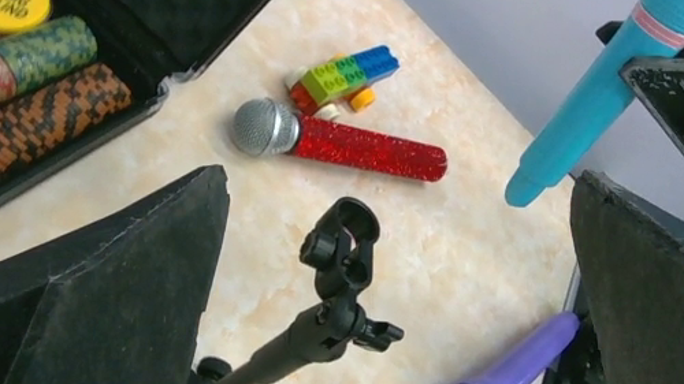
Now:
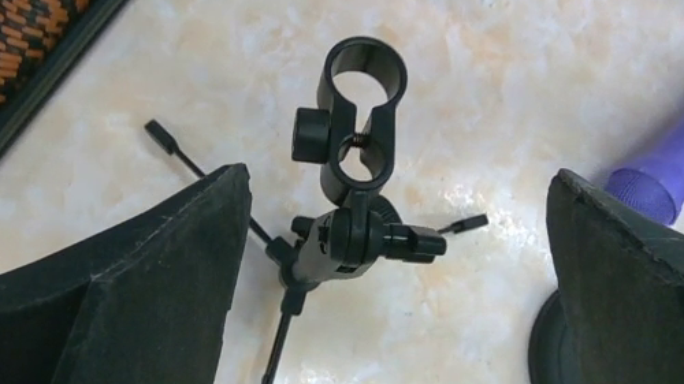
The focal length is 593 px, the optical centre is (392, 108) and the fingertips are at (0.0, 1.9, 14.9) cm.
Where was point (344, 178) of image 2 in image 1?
[342, 278]
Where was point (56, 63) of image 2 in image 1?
[40, 172]
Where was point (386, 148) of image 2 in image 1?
[367, 269]
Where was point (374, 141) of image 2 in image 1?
[359, 263]
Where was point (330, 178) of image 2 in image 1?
[328, 278]
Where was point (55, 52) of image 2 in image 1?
[42, 163]
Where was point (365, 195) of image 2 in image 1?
[353, 293]
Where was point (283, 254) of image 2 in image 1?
out of view
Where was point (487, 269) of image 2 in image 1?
out of view
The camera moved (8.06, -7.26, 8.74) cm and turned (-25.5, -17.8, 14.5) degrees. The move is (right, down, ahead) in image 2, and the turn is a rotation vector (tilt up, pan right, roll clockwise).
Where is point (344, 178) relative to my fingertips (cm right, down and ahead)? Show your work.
Same point in image 1: (342, 278)
Lens distortion: small
With the camera's turn undone = (342, 278) rotated by (25.5, 17.8, -14.5) degrees = (539, -7)
Shift in x = 539 - 344 = 195 px
Pixels from centre = 539 - 392 = 147 px
Depth = (focal length · move right - pixels from centre · move ahead) / shift = (593 · 8.06 - 147 · 8.74) / 195 = (4779.58 - 1284.78) / 195 = 3494.8 / 195 = 17.9 cm
Right of the camera = (x - centre x) · depth / focal length = (344 - 392) · 17.9 / 593 = -1.4 cm
Down from the camera = (y - centre y) · depth / focal length = (178 - 108) · 17.9 / 593 = 2.1 cm
Offset = (right, down, depth) - fingertips = (-1.4, 2.1, 17.9) - (0.0, 1.9, 14.9) = (-1.4, 0.2, 3.0) cm
Between the fingers? no
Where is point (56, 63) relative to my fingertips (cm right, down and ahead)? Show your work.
Same point in image 1: (40, 172)
Lens distortion: small
With the camera's turn undone = (40, 172) rotated by (25.5, 17.8, -14.5) degrees = (243, -32)
Shift in x = 243 - 56 = 187 px
Pixels from centre = 243 - 392 = -149 px
Depth = (focal length · move right - pixels from centre · move ahead) / shift = (593 · 8.06 - (-149) · 8.74) / 187 = (4779.58 - (-1302.26)) / 187 = 6081.84 / 187 = 32.5 cm
Right of the camera ≈ -18.6 cm
Down from the camera ≈ -2.5 cm
Offset = (right, down, depth) - fingertips = (-18.6, -2.5, 32.5) - (0.0, 1.9, 14.9) = (-18.6, -4.4, 17.6) cm
Between the fingers? no
